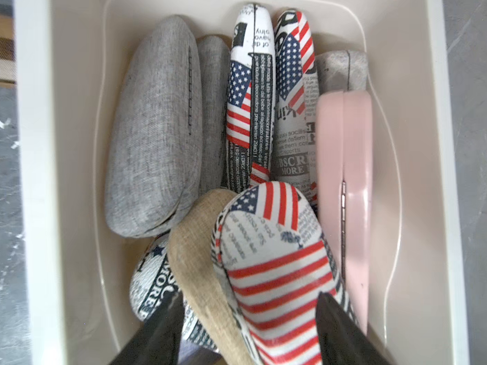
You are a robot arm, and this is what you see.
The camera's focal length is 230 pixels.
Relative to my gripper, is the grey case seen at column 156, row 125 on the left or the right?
I'm going with left.

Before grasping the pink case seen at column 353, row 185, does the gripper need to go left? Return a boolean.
false

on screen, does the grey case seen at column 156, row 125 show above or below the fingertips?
The grey case seen at column 156, row 125 appears above the fingertips in the shot.

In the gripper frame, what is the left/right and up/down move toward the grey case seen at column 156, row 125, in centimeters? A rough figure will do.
Go 5 cm to the left and 5 cm up.

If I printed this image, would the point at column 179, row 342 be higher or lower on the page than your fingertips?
In the image, the point at column 179, row 342 appears lower than the fingertips.

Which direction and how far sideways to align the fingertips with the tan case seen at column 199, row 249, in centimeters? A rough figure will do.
3 cm to the left, roughly.

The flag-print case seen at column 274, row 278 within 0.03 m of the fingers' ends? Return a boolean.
true

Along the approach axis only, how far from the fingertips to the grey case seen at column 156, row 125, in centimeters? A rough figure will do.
5 cm more.

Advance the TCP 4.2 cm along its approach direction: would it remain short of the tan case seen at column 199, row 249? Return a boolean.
false

